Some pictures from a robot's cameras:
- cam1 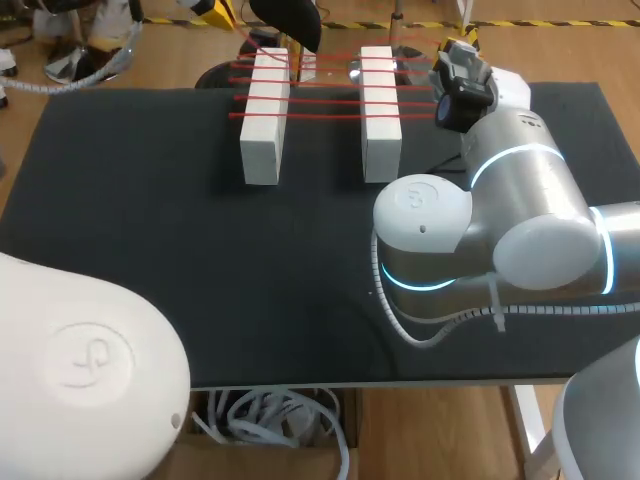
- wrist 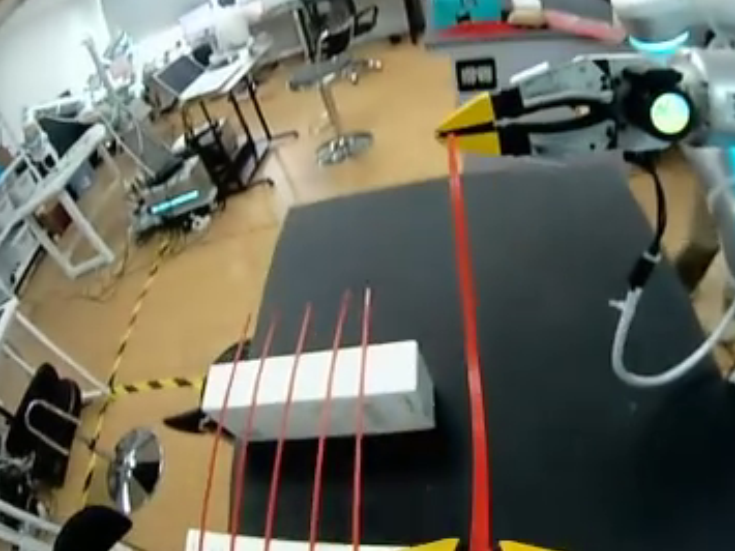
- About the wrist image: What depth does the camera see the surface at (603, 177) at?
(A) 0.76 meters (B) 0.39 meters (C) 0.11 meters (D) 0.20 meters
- (A) 0.76 meters
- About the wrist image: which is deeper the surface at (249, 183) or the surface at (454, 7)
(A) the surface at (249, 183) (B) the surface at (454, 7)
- (A) the surface at (249, 183)
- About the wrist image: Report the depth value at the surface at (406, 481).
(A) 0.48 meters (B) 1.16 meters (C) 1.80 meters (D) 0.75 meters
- (A) 0.48 meters
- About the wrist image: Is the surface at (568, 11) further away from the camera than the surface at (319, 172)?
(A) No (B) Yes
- (A) No
